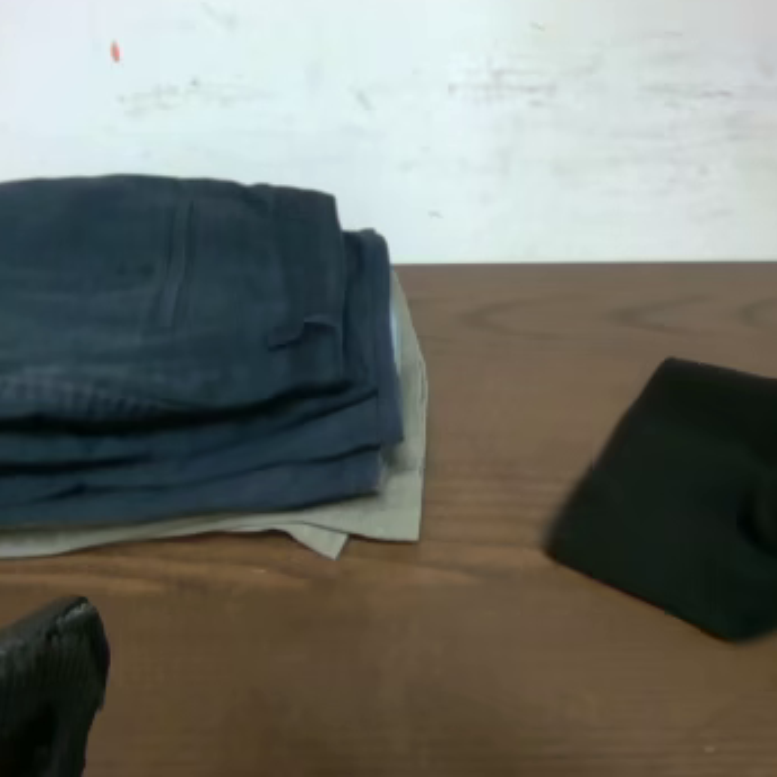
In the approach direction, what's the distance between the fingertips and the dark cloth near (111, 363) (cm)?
Around 22.4 centimetres.
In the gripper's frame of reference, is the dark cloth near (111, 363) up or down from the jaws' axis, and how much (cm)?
Down: 6.8 centimetres.
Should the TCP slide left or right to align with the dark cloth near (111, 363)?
Left.
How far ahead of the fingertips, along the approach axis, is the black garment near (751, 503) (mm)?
Around 219 millimetres.
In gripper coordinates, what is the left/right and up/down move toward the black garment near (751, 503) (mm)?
Right: 144 millimetres and down: 141 millimetres.
